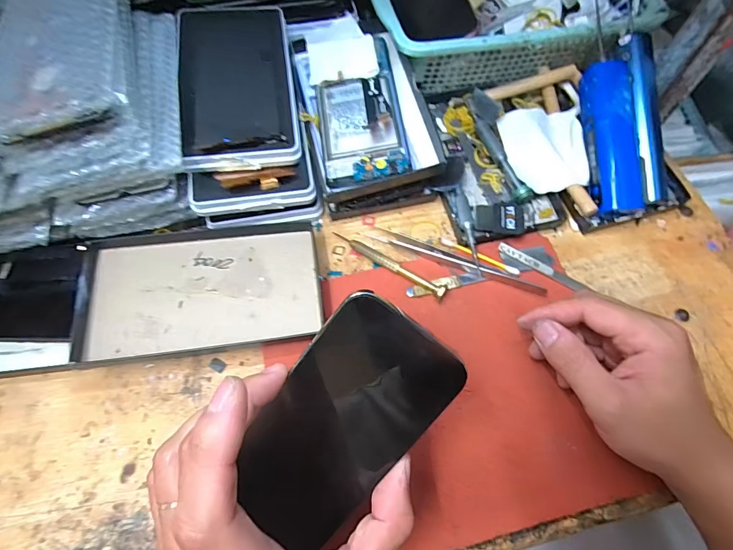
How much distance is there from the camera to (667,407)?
22.1 cm

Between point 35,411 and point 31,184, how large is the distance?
0.534 ft

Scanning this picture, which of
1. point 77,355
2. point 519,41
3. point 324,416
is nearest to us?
point 324,416

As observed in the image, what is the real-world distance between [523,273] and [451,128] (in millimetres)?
163

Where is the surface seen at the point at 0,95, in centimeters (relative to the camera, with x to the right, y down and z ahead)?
(-23.5, -11.5, 26.0)

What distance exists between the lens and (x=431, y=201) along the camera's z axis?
0.367 metres

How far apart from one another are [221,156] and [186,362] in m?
0.163

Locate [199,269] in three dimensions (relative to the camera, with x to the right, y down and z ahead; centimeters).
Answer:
(-13.3, -0.4, 31.8)

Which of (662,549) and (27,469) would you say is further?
(662,549)

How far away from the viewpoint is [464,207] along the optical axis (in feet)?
1.130

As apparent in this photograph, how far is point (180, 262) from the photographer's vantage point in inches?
12.50

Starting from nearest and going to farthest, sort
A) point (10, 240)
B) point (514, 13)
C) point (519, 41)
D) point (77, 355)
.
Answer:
point (77, 355) < point (10, 240) < point (519, 41) < point (514, 13)

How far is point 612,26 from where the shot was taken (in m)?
0.364

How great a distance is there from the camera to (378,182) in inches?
12.62

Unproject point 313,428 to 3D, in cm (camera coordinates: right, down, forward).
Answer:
(-3.3, 9.6, 24.6)

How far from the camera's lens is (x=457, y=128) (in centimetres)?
39.1

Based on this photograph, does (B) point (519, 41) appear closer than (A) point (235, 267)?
No

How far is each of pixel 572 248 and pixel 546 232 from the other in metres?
0.026

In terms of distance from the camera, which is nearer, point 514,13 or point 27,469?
point 27,469

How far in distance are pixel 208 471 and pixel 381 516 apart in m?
0.100

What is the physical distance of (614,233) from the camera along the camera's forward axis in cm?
35.1

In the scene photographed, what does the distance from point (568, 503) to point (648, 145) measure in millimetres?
296

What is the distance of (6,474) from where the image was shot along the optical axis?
0.272 metres
